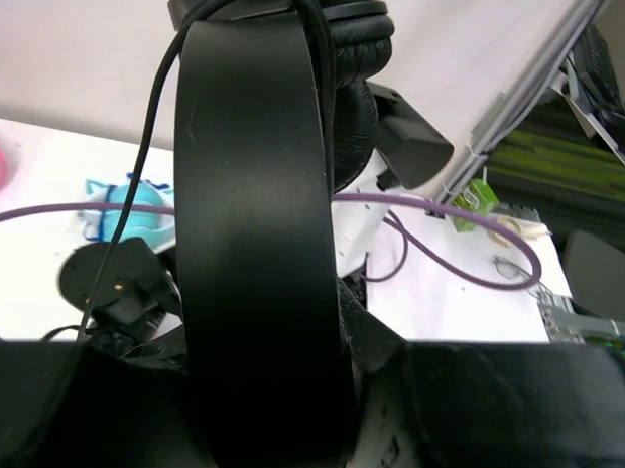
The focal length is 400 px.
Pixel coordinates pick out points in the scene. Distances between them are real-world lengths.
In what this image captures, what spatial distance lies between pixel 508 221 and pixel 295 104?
3.092ft

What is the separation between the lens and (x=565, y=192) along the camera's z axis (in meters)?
2.484

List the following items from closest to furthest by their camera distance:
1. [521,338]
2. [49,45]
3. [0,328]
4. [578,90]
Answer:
[0,328], [578,90], [49,45], [521,338]

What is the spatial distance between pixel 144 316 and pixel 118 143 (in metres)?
0.598

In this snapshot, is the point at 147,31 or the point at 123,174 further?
the point at 123,174

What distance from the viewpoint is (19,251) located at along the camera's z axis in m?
0.642

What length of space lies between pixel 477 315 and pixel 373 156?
553 millimetres

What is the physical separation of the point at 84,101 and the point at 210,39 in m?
0.855

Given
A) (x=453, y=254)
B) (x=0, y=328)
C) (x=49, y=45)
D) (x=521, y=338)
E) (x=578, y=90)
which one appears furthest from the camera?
(x=453, y=254)

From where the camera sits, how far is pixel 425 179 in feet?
1.330

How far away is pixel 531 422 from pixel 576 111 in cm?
389.7

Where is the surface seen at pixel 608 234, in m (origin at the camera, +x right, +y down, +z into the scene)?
(1.766, 0.000, 2.340)

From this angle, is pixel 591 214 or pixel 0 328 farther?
pixel 591 214

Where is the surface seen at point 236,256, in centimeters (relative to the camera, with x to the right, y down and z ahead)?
(-1.1, 0.3, 5.7)

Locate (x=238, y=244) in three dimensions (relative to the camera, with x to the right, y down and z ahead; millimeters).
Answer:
(-11, 1, 57)

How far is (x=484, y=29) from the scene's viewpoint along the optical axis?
591mm

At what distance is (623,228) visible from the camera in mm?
2409

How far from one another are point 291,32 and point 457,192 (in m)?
0.841

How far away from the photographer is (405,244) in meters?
0.816

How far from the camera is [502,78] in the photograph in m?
0.651

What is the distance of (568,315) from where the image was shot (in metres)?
0.792

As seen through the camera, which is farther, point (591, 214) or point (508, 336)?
point (591, 214)

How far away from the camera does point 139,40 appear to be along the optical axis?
0.666m
